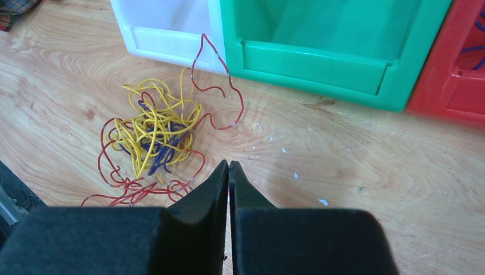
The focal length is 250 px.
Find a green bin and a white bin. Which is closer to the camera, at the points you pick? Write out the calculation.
Green bin: pixel (302, 36), depth ≈ 20.4 cm
White bin: pixel (142, 15), depth ≈ 23.3 cm
Comparison: 20.4 < 23.3
Answer: green bin
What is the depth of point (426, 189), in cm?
14.8
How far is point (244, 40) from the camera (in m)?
0.173
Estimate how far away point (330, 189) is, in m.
0.169
